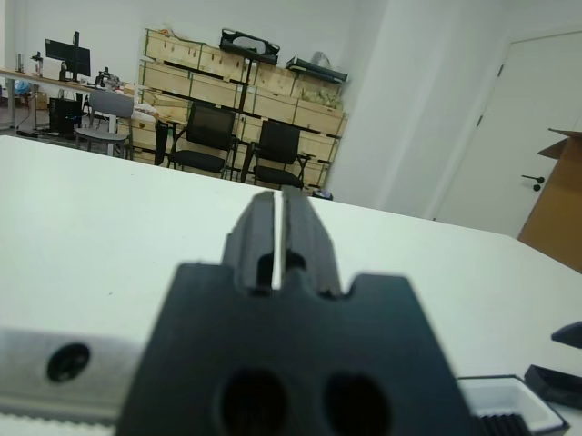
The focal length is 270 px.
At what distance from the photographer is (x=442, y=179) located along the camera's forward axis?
2.728 metres

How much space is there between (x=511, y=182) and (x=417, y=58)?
133.8 centimetres

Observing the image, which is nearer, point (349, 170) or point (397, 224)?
point (397, 224)

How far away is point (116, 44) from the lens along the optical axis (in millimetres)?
2825

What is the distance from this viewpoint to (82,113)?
2916 millimetres

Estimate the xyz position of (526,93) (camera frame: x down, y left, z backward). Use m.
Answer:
(-1.003, -1.996, -2.068)

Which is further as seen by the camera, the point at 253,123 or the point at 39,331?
the point at 253,123

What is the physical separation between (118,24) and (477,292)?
3739 mm

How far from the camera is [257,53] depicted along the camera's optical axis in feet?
7.745

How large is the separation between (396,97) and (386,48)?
0.433m

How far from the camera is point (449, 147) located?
2638 mm

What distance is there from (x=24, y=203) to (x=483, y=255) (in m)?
0.805

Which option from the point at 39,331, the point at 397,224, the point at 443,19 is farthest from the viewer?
the point at 443,19

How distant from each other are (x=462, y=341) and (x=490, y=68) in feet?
10.475

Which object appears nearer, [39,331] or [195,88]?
[39,331]

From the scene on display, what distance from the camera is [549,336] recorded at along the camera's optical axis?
13.06 inches

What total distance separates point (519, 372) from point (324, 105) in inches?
104.27

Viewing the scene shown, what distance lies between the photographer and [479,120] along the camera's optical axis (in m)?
2.496

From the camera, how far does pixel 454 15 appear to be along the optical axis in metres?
2.313

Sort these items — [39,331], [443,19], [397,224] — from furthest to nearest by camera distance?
[443,19]
[397,224]
[39,331]

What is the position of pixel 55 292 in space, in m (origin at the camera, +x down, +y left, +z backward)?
(0.059, 0.178, -0.217)

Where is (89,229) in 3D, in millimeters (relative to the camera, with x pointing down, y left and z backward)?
(12, 222, -321)

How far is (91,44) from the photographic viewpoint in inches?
110.53
